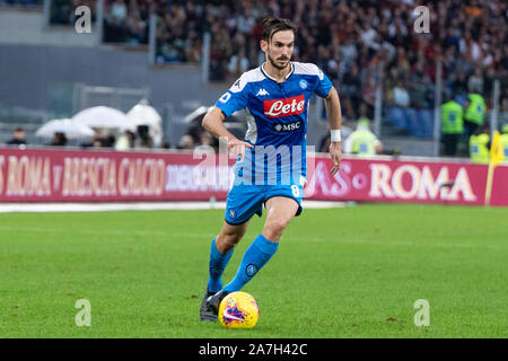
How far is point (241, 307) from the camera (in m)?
8.422
